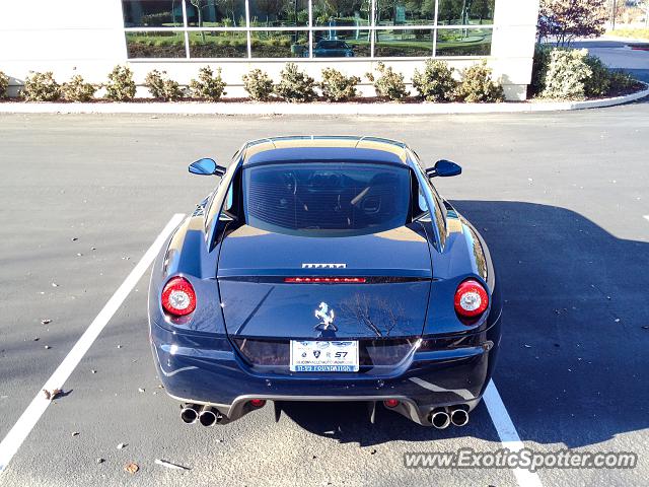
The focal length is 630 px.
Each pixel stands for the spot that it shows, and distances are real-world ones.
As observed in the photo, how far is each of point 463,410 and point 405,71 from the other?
47.6 ft

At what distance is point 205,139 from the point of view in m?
12.1

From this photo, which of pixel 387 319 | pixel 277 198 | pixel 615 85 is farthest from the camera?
pixel 615 85

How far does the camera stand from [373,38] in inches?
654

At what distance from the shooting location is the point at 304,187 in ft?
12.8

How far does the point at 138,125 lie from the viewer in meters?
13.8

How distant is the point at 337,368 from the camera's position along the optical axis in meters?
3.03

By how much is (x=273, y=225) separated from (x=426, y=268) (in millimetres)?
921

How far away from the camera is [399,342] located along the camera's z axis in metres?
3.06

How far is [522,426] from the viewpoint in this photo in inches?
144

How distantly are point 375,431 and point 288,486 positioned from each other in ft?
2.13

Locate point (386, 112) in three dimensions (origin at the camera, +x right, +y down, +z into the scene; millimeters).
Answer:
(1499, -3157, 15203)

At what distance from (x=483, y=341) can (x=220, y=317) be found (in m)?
1.32

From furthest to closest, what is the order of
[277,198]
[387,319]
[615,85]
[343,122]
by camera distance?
[615,85] > [343,122] > [277,198] > [387,319]

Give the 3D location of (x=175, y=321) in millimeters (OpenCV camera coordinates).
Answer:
(-743, 388, 3164)

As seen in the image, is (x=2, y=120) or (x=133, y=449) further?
(x=2, y=120)

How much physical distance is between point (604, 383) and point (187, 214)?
503 centimetres

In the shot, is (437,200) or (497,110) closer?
(437,200)

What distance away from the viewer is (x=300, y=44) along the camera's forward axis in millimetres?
16734

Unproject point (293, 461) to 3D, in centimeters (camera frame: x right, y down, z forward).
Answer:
(-16, 116, 336)

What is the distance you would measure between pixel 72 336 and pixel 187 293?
196 centimetres

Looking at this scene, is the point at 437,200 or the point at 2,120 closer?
the point at 437,200

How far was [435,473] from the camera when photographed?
3.29m
